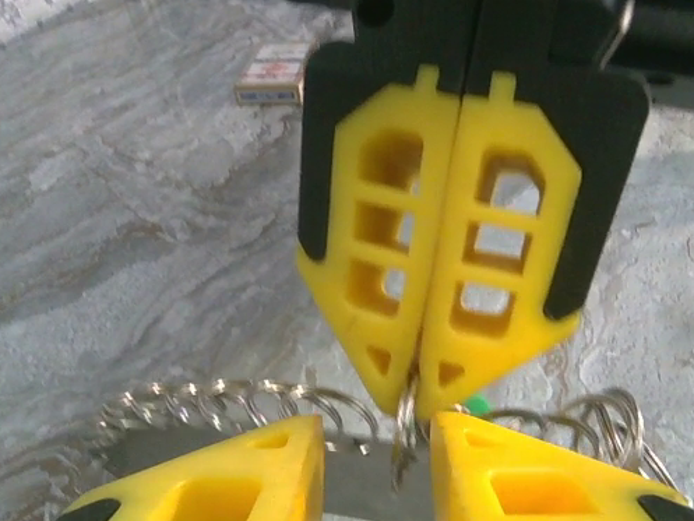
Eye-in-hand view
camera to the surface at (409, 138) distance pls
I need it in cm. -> 9.0 cm.
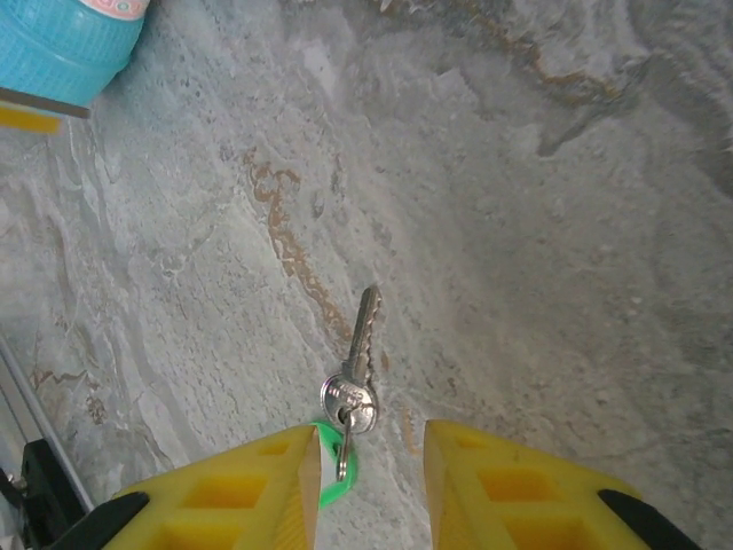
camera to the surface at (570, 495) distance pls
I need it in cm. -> 6.2 cm.
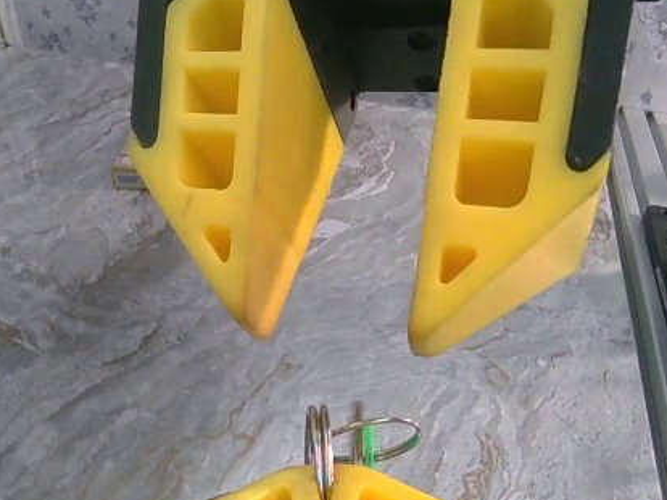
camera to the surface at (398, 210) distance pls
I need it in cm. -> 47.4 cm.
